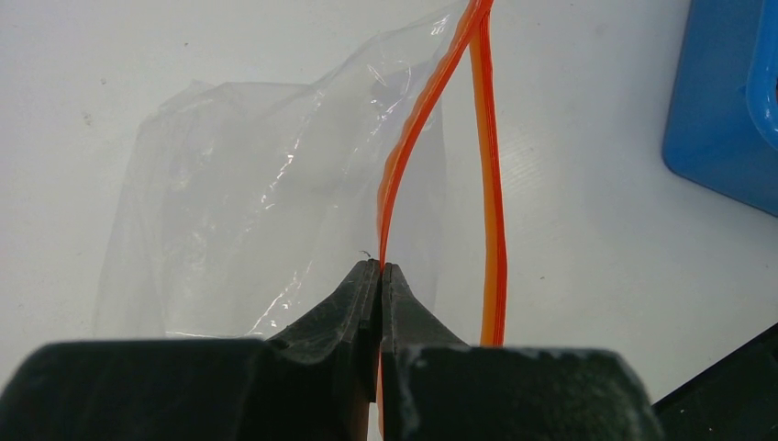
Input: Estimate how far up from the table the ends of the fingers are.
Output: About 19.1 centimeters
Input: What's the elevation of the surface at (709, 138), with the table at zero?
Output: About 6.8 centimeters
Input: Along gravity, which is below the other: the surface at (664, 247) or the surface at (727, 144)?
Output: The surface at (664, 247)
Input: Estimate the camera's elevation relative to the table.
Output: About 34.0 centimeters
